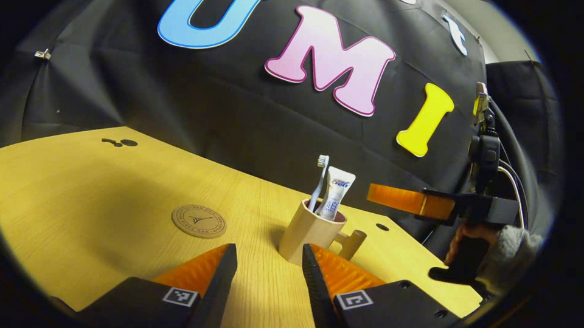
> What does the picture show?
It shows a wooden table with a cup holding a toothbrush and a tube, a round brown disc nearby, and grippers with orange fingers around it.
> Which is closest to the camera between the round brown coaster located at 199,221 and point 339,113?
The round brown coaster located at 199,221
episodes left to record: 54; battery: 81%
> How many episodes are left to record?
54 episodes
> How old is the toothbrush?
The photo can't show how old the toothbrush is.
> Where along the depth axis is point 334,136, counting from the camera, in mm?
About 587 mm
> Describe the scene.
A light wooden table stands in front of a black fabric backdrop decorated with large colorful letters. On the table are a round brown disc and a beige cup with a handle, holding a toothbrush and a tube. Gripper fingers with orange parts reach in at the bottom, and another gripper with an orange finger is on the right.
